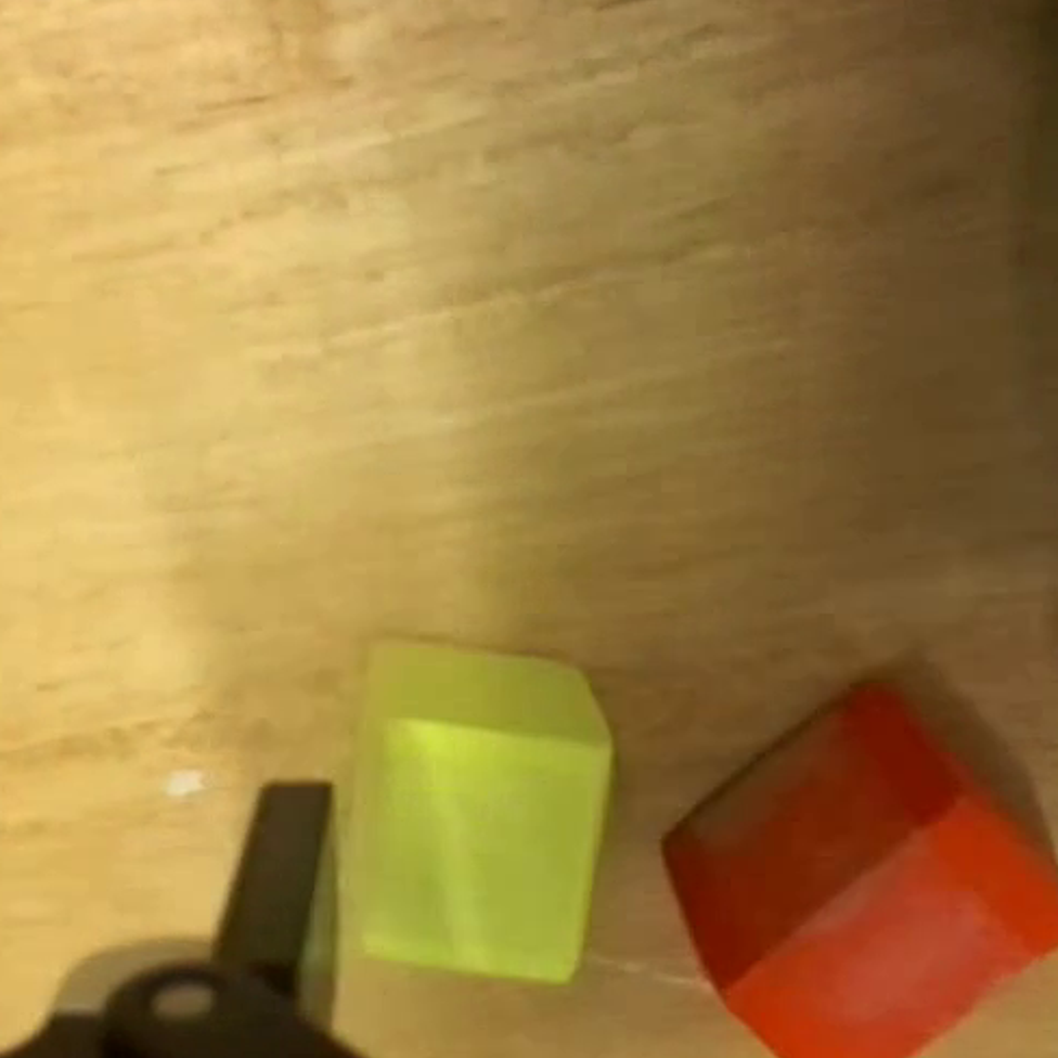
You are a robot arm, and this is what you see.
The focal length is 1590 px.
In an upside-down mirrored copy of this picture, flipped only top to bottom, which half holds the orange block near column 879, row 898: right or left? right
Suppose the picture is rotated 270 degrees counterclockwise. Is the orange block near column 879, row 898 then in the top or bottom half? bottom
